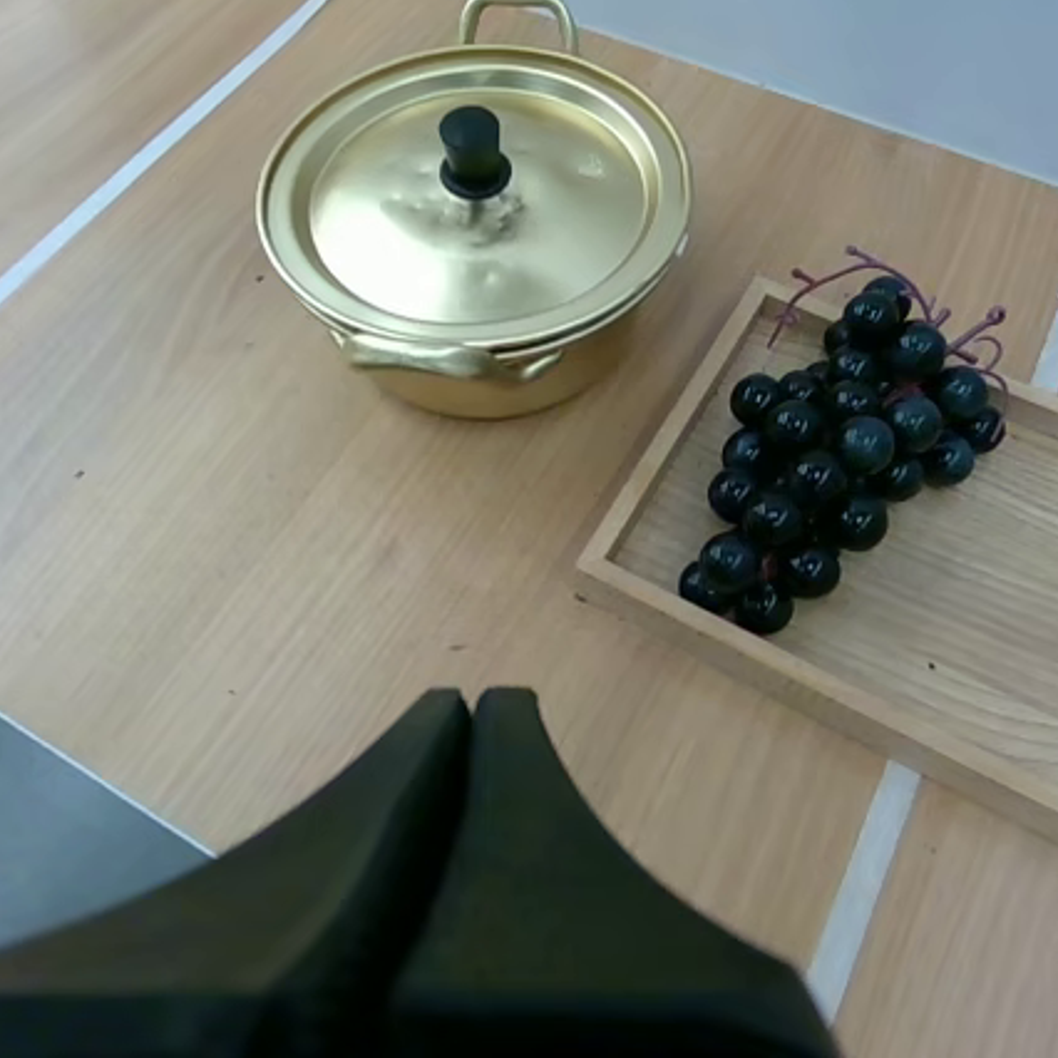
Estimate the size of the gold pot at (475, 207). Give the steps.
True size ≈ 16.6 cm
Edges: (374, 70), (607, 368)
Apparent size = √((607 - 374)² + (368 - 70)²) = 378 px
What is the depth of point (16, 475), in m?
0.40
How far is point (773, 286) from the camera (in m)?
0.42
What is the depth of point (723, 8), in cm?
49.8
